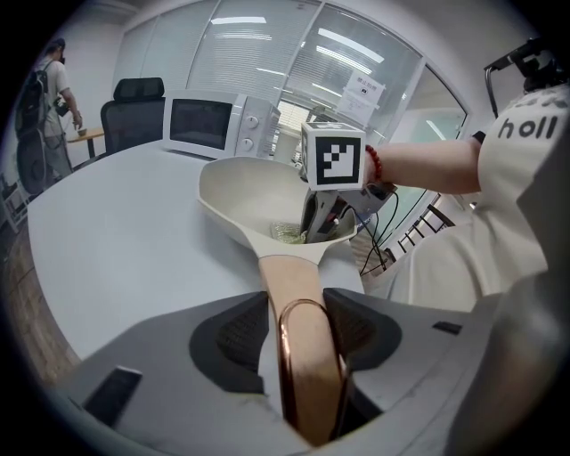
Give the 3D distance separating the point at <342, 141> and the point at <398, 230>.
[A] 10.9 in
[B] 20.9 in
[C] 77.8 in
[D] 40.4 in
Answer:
[C]
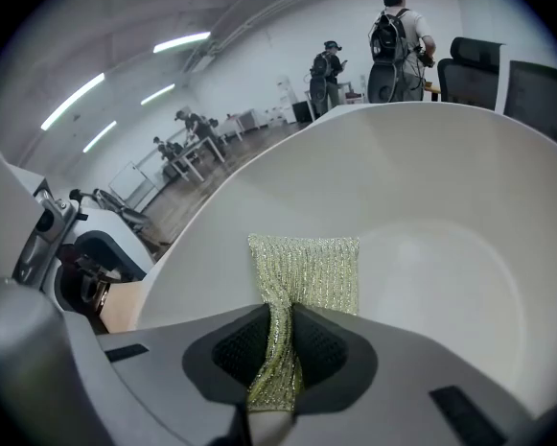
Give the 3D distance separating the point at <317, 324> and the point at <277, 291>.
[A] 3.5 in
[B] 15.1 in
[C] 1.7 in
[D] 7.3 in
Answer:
[C]
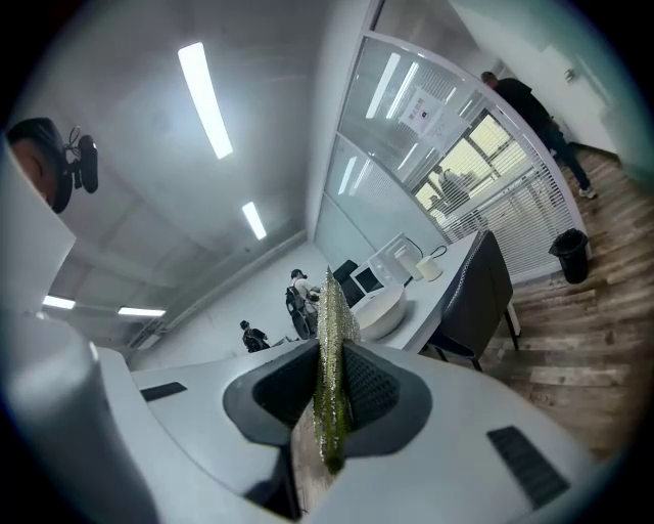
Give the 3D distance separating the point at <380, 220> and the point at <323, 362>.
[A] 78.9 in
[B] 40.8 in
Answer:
[A]
